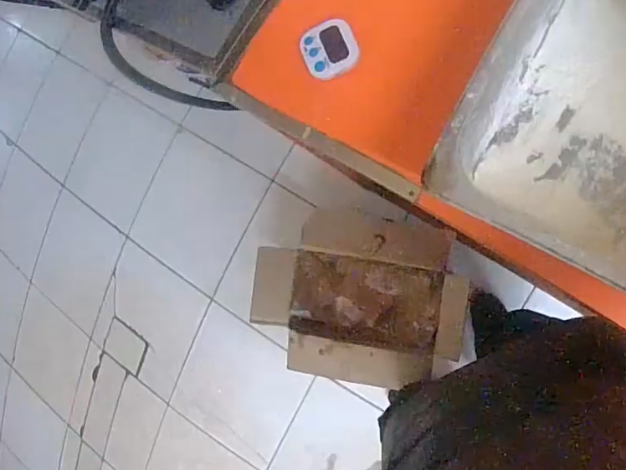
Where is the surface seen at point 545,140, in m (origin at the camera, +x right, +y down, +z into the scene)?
(0.241, -0.106, 0.503)

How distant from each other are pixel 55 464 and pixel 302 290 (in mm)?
1480

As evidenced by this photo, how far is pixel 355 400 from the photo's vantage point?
147.4 centimetres

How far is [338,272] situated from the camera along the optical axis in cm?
125.1

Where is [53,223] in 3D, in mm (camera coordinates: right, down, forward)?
(-1047, -79, 1856)

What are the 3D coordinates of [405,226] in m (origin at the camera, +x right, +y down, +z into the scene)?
(0.224, -0.020, 1.241)

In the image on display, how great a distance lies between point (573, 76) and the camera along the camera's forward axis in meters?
0.497

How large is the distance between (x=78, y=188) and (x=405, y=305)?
1339 mm

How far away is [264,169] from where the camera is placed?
1.555m

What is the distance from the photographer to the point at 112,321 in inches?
68.28

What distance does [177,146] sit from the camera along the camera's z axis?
1.672m

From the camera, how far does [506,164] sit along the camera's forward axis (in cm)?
50.9

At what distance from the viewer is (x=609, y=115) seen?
484mm

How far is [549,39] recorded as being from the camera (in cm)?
50.5
